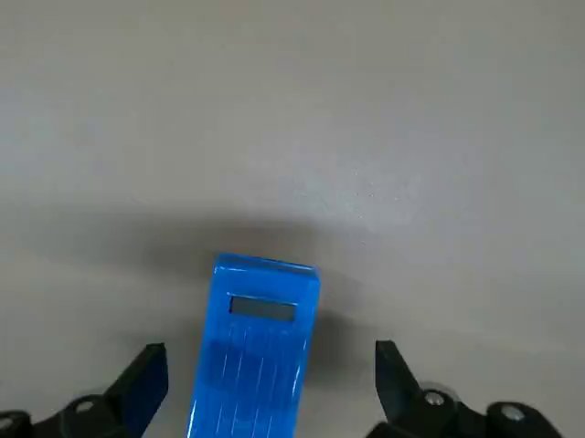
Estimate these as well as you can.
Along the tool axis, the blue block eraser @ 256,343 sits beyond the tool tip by 1.1cm.
